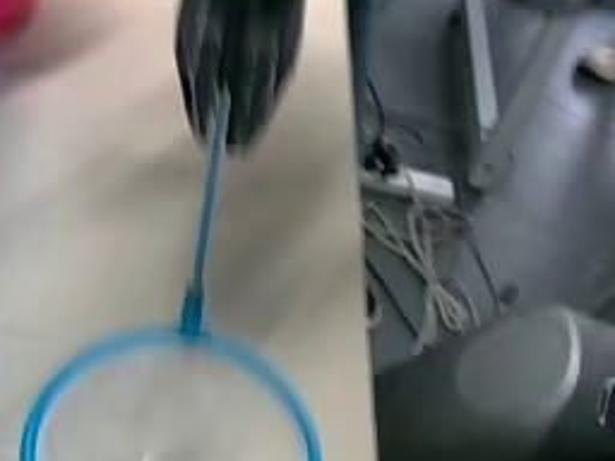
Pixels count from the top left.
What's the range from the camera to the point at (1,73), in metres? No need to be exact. The depth is 0.39 metres.
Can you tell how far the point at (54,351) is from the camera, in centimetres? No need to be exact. The camera is 29 centimetres from the point at (54,351).
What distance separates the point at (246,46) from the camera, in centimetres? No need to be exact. Depth: 32 centimetres.
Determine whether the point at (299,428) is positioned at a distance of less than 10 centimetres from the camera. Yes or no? no
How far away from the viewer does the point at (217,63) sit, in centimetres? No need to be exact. About 31 centimetres.
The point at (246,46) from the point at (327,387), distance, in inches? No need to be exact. 4 inches or so.
